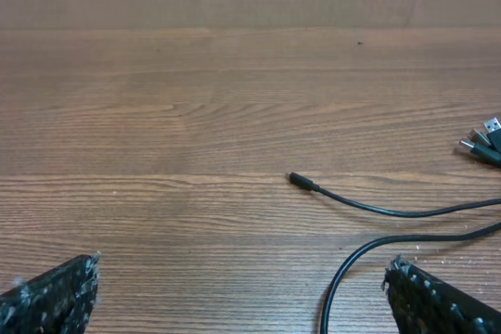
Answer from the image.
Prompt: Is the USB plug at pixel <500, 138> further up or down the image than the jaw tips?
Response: up

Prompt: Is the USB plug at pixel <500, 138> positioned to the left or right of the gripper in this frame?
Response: right

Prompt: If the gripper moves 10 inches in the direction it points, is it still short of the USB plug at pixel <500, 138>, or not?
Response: no

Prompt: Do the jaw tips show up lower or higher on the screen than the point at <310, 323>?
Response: higher

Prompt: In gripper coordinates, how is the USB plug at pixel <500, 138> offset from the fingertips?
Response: 10.1 inches right / 1.4 inches down / 8.4 inches forward

